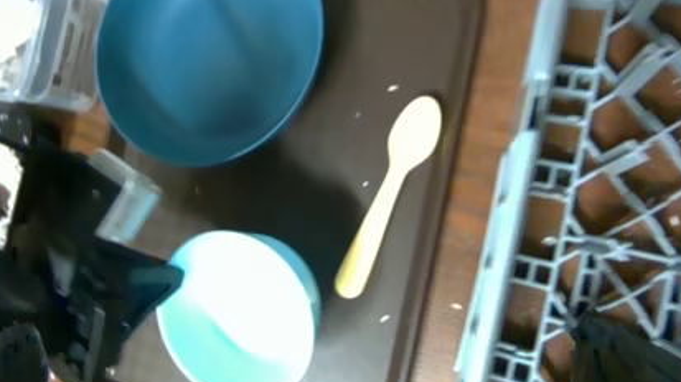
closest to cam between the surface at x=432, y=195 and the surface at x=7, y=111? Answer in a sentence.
The surface at x=432, y=195 is nearer.
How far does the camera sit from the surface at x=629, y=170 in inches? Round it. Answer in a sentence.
Its depth is about 15 in.
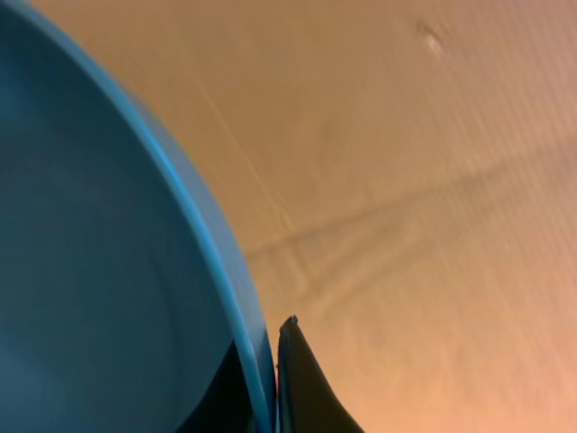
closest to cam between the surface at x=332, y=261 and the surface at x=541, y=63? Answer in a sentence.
The surface at x=541, y=63 is nearer.
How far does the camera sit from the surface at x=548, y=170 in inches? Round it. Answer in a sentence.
Its depth is about 13 in.
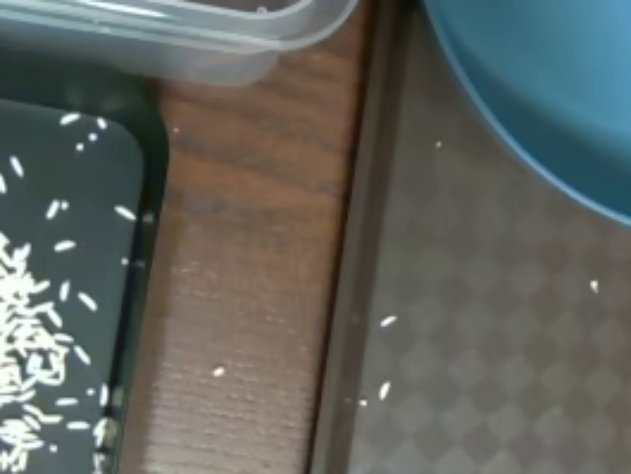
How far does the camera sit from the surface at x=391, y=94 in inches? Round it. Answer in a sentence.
Its depth is about 11 in.
